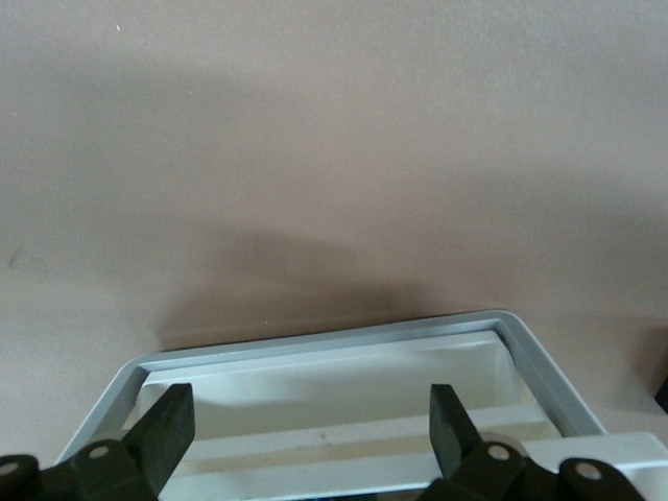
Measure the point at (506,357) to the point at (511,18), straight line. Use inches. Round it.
8 in
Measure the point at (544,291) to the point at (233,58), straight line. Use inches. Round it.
10 in
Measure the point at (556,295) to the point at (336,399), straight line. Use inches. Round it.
7 in
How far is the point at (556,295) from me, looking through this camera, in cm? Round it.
28 cm
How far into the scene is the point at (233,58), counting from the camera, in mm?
222 mm
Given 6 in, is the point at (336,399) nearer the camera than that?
no
